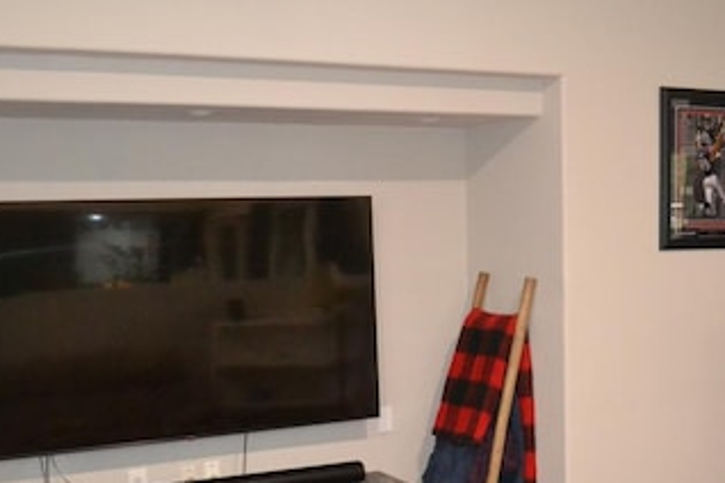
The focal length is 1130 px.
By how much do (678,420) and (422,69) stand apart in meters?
1.78

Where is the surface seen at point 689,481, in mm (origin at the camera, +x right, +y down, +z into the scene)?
(1341, 987, 4531)

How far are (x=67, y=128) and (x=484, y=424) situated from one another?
1.89m

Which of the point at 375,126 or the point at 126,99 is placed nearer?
the point at 126,99

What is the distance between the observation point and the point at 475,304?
15.3 feet

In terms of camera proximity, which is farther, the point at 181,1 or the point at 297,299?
the point at 297,299

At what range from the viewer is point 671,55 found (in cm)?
442

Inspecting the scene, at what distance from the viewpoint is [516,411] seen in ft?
14.5

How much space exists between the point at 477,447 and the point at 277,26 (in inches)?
70.7

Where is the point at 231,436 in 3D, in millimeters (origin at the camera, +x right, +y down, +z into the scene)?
(-494, 741, 4340)

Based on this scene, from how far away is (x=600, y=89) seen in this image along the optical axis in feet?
14.0

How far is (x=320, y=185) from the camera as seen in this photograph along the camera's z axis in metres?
4.51

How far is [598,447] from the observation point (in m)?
4.31

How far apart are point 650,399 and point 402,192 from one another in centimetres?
131

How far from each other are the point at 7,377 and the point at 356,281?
50.9 inches

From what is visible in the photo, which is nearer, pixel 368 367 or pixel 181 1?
pixel 181 1

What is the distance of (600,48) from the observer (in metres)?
4.27

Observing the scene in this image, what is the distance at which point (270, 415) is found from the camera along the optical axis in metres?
4.23

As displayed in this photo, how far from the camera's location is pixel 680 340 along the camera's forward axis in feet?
14.7

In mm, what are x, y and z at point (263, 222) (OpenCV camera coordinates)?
(-359, -70, 4189)

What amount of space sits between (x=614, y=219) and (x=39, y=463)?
2.29m
